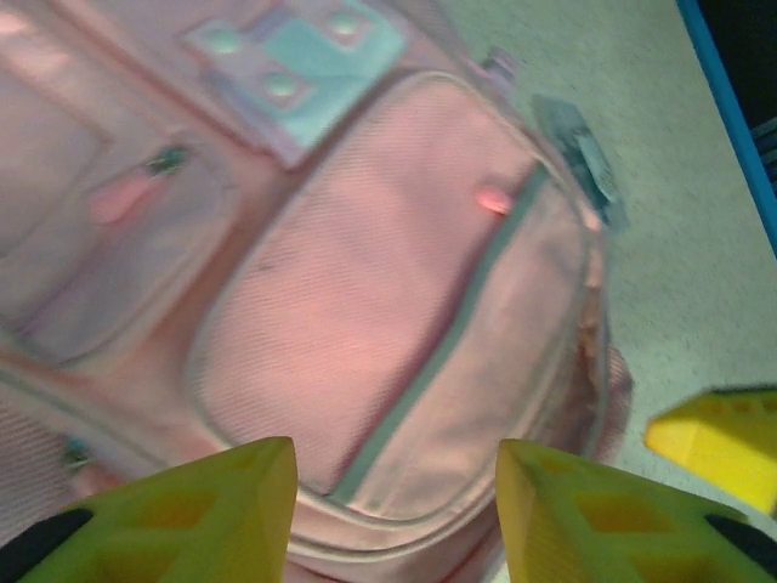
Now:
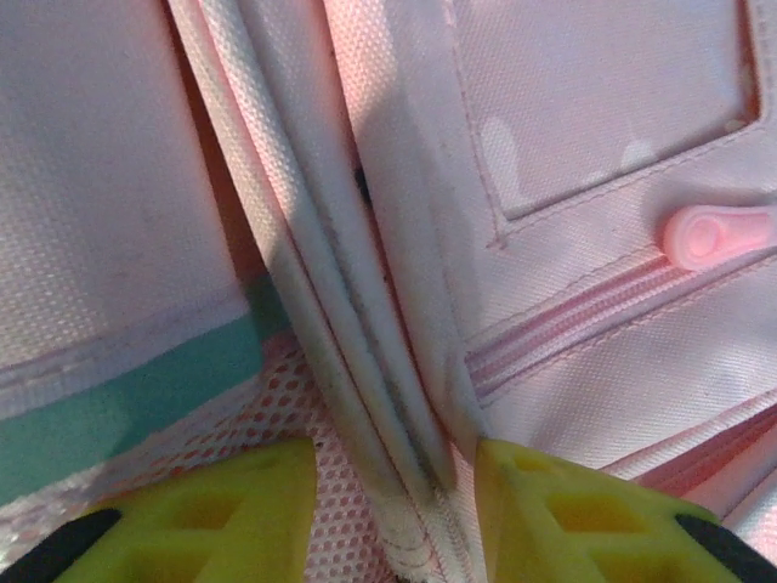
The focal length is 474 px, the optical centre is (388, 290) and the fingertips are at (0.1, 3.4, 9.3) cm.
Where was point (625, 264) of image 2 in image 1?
[89, 239]
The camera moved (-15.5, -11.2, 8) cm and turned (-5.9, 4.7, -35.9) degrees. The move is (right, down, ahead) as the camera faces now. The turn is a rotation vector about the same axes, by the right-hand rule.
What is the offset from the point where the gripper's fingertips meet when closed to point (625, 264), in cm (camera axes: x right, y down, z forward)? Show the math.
Match in image 1: (89, 239)
Lens distortion: small
Without the rotation = (89, 239) rotated by (5.9, -4.7, 35.9) degrees = (134, -7)
Parallax in x = 134 - 625 = -491 px
Pixels from centre = 134 - 388 = -254 px
Depth = (focal length × move right - pixels from centre × move ahead) / parallax = (474 × (-15.5) - (-254) × 8) / (-491) = (-7347 - (-2032)) / (-491) = -5315 / (-491) = 10.8 cm
Right of the camera = (x - centre x) × depth / focal length = (625 - 388) × 10.8 / 474 = 5.4 cm
Down from the camera = (y - centre y) × depth / focal length = (264 - 290) × 10.8 / 474 = -0.6 cm
Offset = (right, down, depth) - fingertips = (5.4, -0.6, 10.8) - (0.1, 3.4, 9.3) = (5.3, -4.0, 1.5) cm
Is that point where the fingertips would close? no
